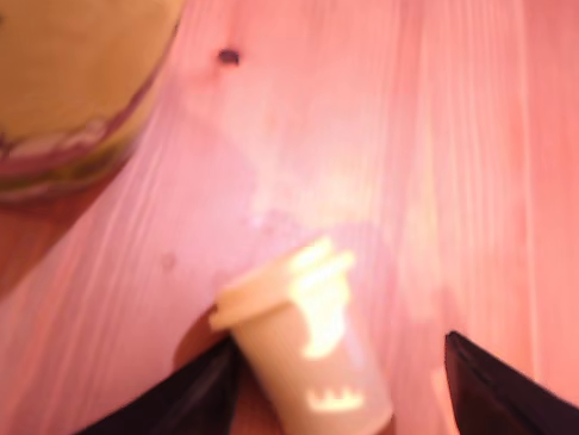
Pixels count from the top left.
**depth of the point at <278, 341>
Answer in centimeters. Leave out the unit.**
11.5

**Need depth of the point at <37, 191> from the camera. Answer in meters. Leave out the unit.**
0.130

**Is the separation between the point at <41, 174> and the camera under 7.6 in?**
yep

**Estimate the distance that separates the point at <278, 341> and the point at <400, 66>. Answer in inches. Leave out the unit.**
5.0

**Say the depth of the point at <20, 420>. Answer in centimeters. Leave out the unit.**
11.8

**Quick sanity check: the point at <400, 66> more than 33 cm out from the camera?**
nope

